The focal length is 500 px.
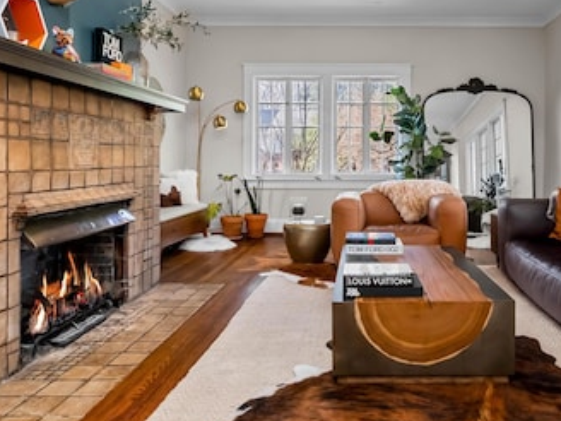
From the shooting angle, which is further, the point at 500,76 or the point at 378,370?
the point at 500,76

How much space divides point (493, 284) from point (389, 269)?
1.57 ft

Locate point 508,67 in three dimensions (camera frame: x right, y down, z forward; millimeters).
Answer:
(2872, -1785, 5748)

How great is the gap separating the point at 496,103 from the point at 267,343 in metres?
4.63

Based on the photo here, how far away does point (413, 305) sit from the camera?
1.93 m

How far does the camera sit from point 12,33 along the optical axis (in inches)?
91.7

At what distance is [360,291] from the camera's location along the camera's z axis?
203cm

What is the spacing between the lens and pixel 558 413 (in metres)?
1.70

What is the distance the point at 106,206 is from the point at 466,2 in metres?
4.35

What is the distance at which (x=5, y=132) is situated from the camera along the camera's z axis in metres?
2.24

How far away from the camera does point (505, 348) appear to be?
75.6 inches

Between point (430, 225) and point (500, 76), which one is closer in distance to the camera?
point (430, 225)

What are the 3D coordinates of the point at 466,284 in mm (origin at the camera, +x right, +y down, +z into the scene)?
(819, 326, 2135)

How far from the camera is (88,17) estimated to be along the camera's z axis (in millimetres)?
3143

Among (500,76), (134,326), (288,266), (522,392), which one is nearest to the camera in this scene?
(522,392)

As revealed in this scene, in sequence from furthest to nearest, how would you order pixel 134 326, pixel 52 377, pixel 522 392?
pixel 134 326 → pixel 52 377 → pixel 522 392

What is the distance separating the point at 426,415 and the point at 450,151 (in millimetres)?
4622

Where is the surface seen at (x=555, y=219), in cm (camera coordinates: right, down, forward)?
(191, 7, 324)

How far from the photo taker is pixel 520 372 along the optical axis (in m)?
2.03

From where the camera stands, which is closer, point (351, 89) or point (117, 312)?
point (117, 312)

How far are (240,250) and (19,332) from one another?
2.87 meters

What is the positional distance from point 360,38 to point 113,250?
409cm

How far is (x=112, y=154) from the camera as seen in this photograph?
124 inches
